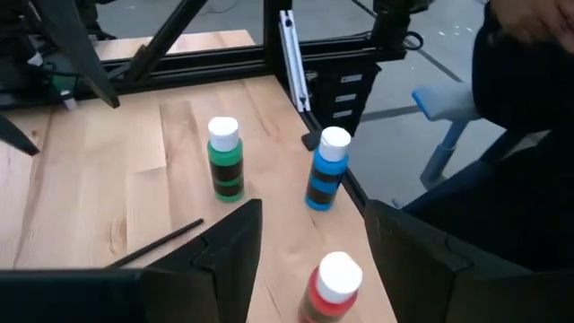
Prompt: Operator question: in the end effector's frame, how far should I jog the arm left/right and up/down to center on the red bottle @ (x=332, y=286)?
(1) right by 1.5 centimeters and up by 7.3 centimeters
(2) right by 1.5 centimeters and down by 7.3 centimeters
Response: (2)

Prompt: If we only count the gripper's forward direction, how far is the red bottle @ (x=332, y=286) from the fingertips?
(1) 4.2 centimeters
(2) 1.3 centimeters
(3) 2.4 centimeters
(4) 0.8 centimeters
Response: (1)

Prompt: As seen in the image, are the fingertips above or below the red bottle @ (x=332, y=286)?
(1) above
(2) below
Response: (1)

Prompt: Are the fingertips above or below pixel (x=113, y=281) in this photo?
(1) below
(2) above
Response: (2)

